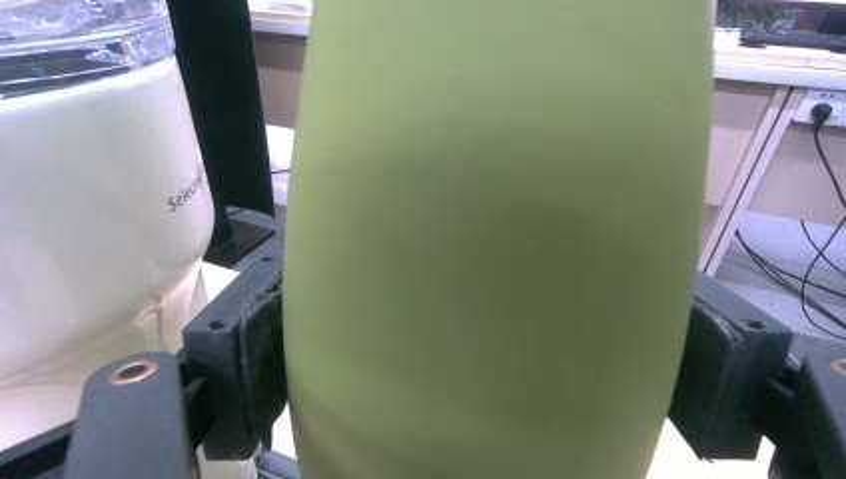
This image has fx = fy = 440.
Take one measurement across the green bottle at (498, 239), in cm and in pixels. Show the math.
Real size ≈ 6.0 cm
Edges: (286, 239), (697, 239)
Apparent size = 697 - 286 = 411 px
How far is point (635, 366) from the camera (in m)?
0.063
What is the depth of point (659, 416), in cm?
7.0
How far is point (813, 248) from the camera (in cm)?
166.5
